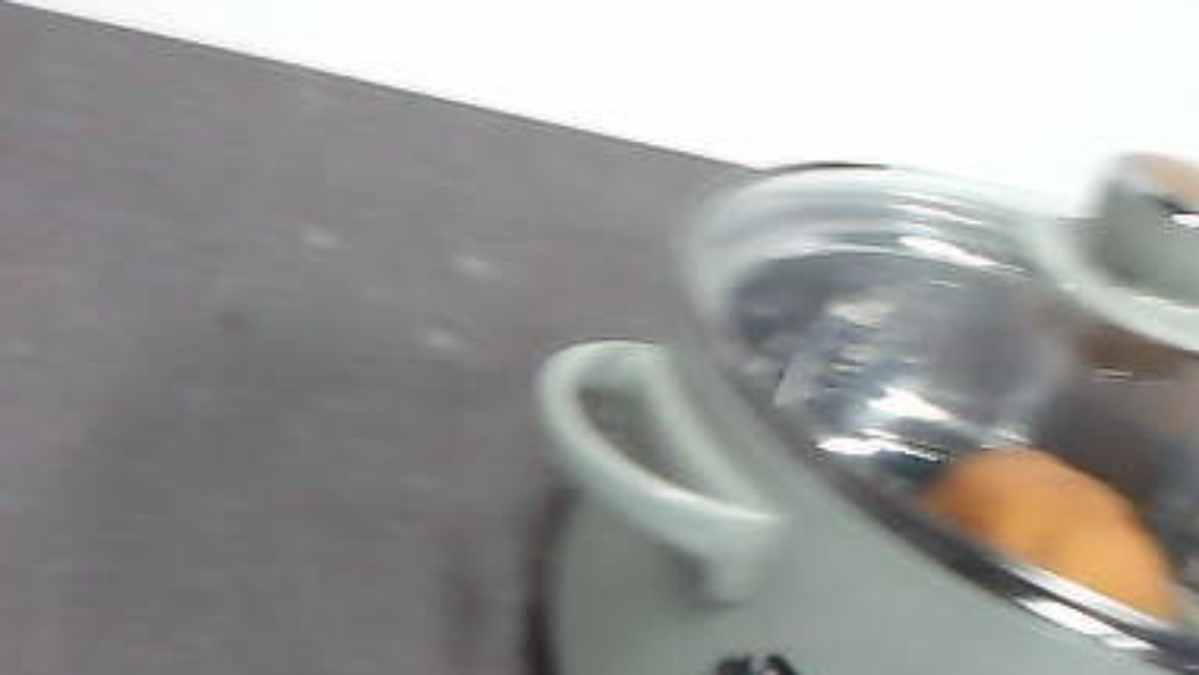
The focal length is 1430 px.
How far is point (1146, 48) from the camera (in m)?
0.879
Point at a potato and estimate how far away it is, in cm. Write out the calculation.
Pixel: (1055, 531)
Edge pixels: (954, 466), (1174, 585)
Size in pixels = sqrt((1174 - 954)**2 + (585 - 466)**2) = 250 px
True size ~ 6.6 cm
Depth = focal length * true size / size in pixels = 1430 * 6.6 / 250 = 37.8 cm
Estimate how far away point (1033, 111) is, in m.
0.890
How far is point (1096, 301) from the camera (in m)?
0.344
